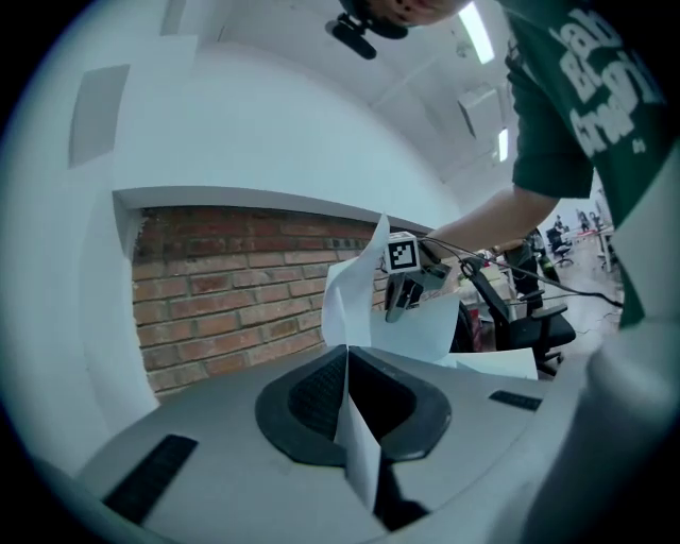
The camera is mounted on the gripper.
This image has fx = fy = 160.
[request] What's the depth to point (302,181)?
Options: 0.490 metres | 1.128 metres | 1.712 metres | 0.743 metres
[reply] 0.490 metres
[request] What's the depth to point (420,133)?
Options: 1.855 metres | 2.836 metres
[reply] 1.855 metres
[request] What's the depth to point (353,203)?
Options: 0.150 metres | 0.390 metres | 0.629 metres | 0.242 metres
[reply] 0.629 metres
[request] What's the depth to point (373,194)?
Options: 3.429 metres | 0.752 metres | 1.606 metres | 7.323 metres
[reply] 0.752 metres
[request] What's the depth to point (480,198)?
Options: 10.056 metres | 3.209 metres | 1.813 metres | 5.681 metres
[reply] 3.209 metres
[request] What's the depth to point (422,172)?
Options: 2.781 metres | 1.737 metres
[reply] 1.737 metres
